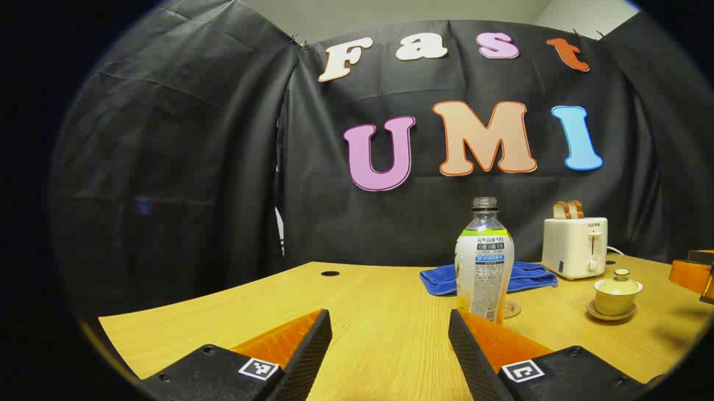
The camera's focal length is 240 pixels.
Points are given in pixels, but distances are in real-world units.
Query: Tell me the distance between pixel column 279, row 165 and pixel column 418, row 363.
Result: 80.8 cm.
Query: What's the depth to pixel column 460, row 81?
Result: 73.2 cm.
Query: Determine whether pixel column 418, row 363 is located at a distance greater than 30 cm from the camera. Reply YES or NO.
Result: NO.
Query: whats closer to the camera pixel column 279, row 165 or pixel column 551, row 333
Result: Pixel column 551, row 333.
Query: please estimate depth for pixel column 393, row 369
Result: 18.5 cm.
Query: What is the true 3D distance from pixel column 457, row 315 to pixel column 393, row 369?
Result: 13.6 cm.
